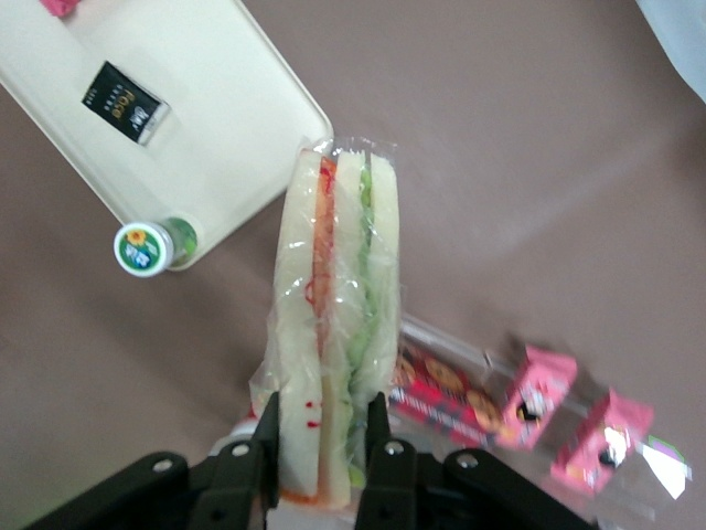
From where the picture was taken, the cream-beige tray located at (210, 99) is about 47.2 cm away.
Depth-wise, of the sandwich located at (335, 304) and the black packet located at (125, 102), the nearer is the sandwich.
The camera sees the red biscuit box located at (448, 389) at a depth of 43.1 cm.
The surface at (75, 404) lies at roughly 55.7 cm from the camera.
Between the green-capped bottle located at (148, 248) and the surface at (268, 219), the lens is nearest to the green-capped bottle located at (148, 248).
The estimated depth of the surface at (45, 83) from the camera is 47.6 cm.
